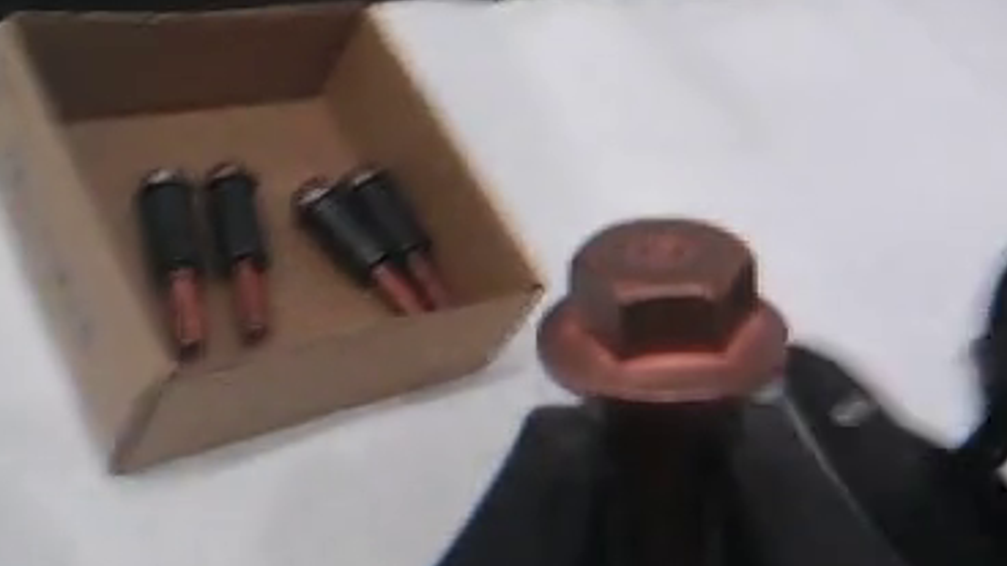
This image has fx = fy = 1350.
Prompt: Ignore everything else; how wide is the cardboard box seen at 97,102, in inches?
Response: 6.0 inches.

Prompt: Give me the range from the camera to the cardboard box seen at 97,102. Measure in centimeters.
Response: 49.2 centimeters.

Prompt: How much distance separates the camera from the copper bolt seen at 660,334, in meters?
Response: 0.100 meters.

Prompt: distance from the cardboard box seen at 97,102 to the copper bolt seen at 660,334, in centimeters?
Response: 44.0 centimeters.

